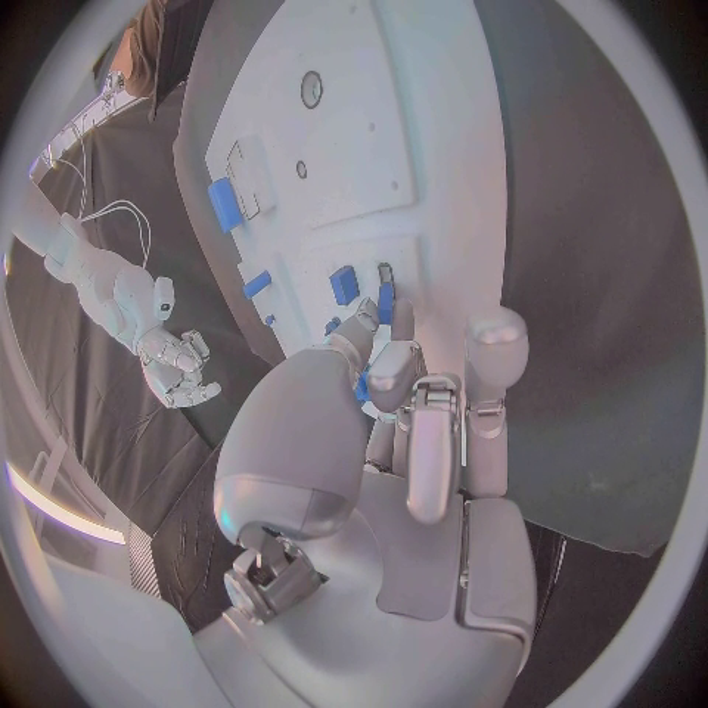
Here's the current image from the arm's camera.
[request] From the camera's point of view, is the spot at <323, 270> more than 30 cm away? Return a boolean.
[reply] False
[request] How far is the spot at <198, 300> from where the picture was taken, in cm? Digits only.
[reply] 87.2
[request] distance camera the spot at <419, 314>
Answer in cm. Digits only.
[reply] 14.6
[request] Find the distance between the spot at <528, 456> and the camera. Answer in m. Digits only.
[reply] 0.142
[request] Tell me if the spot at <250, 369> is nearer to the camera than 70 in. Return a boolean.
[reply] True
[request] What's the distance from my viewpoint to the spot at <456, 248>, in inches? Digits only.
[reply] 4.1
